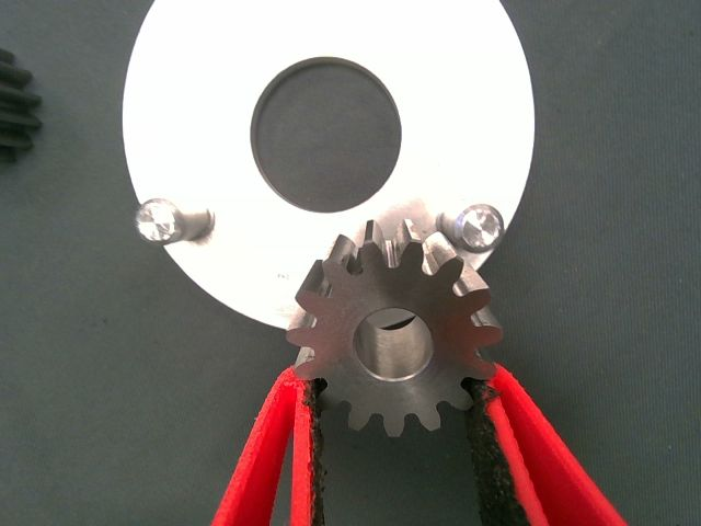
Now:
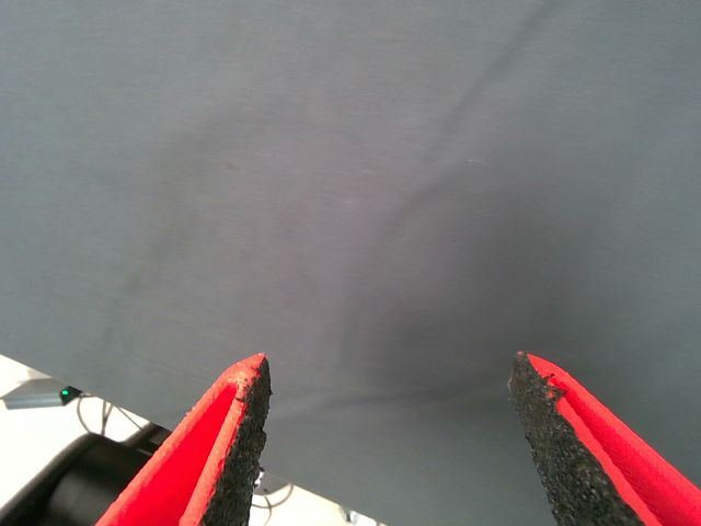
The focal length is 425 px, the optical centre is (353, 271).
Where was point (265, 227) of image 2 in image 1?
out of view
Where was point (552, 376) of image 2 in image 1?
on the gripper
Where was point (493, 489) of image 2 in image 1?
out of view
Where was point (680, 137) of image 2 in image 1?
out of view
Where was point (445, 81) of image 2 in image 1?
out of view
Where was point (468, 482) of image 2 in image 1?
out of view
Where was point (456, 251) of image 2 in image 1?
out of view
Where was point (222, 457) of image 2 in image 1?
on the gripper
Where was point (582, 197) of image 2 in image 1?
out of view
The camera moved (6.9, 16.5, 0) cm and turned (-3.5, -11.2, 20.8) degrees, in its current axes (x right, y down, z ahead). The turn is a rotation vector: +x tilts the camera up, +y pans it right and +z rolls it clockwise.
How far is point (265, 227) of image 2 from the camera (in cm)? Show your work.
Match in image 1: out of view, so can't triangulate
Estimated depth: about 19.3 cm
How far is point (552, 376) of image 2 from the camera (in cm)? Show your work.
Match in image 1: it moves with the camera, so can't triangulate
Estimated depth: about 8.3 cm
